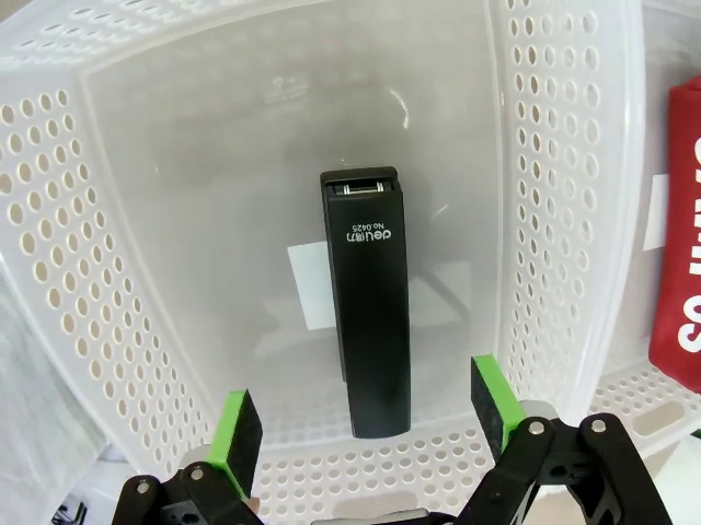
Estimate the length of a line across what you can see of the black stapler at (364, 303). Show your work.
Actual span ~ 2.8 cm
Opposite edges: (334, 306), (407, 299)
Apparent span = sqrt((407 - 334)**2 + (306 - 299)**2) = 73 px
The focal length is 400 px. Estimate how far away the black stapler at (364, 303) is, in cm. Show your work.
Depth = focal length * actual span / apparent span = 400 * 2.8 / 73 = 15.3 cm
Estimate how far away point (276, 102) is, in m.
0.151
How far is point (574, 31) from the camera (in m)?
0.096
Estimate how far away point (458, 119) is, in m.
0.159
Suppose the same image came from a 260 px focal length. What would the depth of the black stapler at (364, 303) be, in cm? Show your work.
Depth = focal length * actual span / apparent span = 260 * 2.8 / 73 = 10.0 cm
